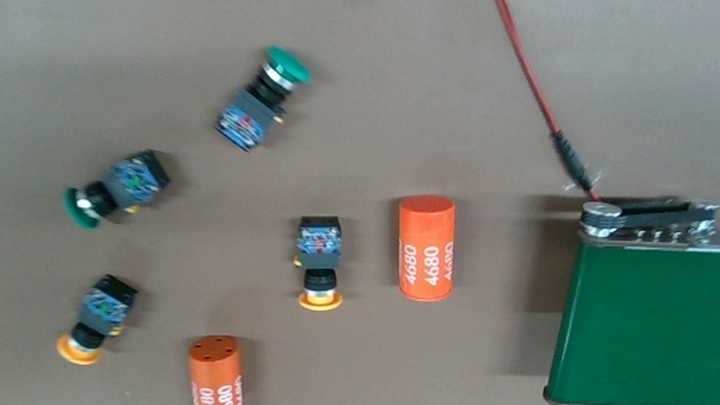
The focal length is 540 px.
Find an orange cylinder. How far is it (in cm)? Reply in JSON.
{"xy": [426, 215], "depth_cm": 43.3}
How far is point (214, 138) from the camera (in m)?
0.451
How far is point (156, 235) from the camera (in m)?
0.482
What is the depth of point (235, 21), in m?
0.418
